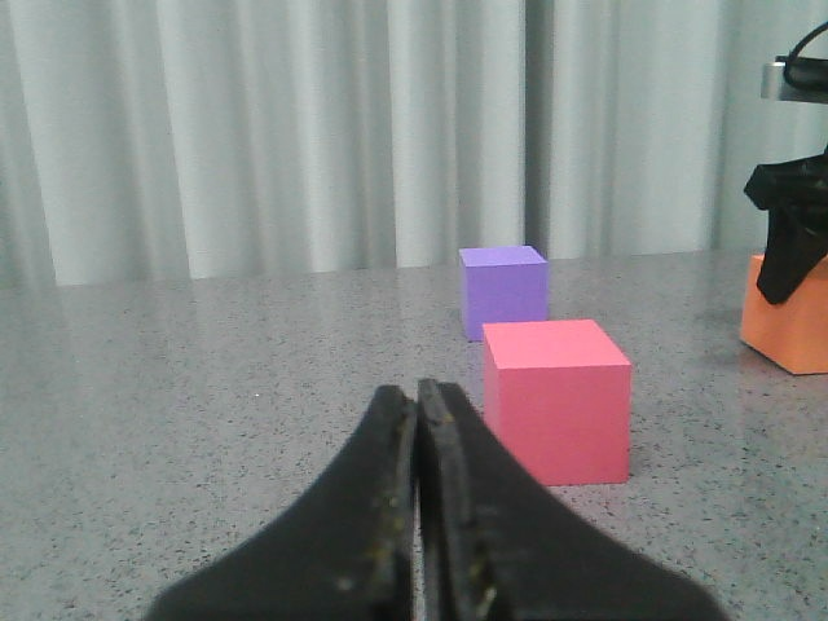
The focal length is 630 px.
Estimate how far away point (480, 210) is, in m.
0.730
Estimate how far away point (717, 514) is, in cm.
27.6
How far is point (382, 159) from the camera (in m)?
0.716
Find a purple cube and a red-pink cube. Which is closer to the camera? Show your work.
Purple cube: at (503, 291), depth ≈ 47.6 cm
Red-pink cube: at (556, 403), depth ≈ 29.0 cm
Depths: 29.0 < 47.6
Closer to the camera: red-pink cube
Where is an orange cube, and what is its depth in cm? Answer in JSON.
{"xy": [789, 325], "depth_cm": 40.2}
